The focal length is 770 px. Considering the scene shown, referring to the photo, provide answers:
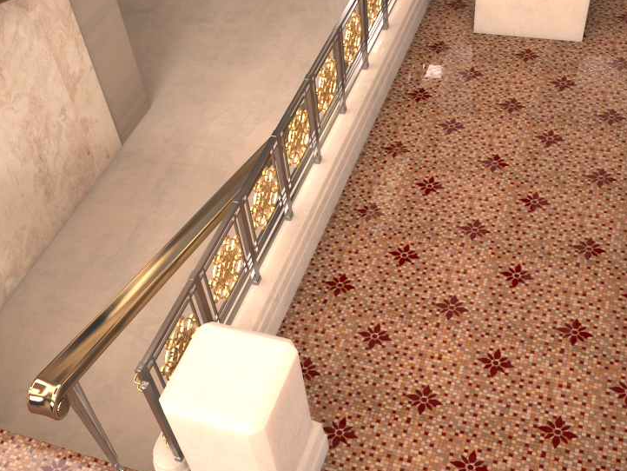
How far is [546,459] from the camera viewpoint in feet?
10.2

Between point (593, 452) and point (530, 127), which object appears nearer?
point (593, 452)

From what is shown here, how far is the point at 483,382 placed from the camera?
3.39 metres

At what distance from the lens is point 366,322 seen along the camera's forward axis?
369cm

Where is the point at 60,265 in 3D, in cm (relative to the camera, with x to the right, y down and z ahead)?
(-281, 33, 840)

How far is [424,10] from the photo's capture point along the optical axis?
18.1 feet

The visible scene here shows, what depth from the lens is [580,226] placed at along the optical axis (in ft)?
13.1

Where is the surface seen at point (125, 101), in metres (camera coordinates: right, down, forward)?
(-2.37, -1.69, 9.71)

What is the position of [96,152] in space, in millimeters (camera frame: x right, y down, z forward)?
(-2622, -1000, 9264)

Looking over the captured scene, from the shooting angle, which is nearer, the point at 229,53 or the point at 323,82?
the point at 323,82

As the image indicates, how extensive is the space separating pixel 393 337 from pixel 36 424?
184 inches

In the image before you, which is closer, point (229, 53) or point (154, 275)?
point (154, 275)

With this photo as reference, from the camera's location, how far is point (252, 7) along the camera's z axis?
466 inches

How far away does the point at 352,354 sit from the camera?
3.56 meters

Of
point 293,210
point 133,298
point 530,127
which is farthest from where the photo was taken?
point 530,127

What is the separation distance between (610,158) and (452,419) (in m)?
1.91

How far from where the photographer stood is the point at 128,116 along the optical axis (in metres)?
9.82

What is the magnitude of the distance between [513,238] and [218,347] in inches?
76.0

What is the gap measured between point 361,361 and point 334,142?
132cm

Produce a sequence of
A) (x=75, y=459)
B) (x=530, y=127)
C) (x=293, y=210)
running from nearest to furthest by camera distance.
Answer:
(x=75, y=459), (x=293, y=210), (x=530, y=127)

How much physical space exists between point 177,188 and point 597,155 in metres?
5.73

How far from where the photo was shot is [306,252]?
393 cm

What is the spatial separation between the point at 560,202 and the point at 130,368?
4679 mm
